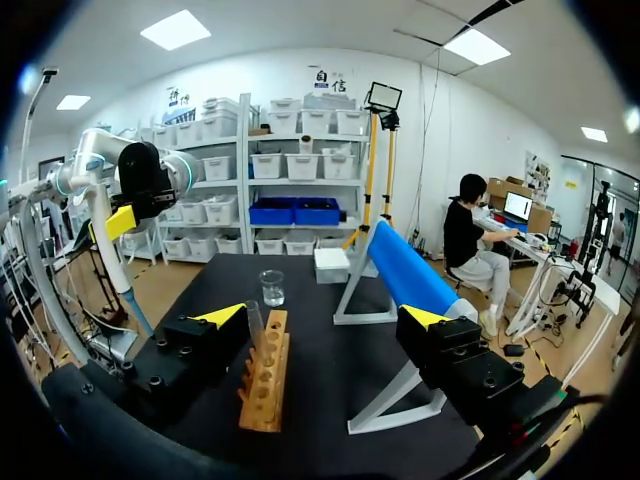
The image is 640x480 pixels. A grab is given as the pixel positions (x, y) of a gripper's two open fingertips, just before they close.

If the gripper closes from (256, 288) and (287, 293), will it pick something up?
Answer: Yes

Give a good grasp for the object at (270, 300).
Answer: [[257, 290], [288, 289]]

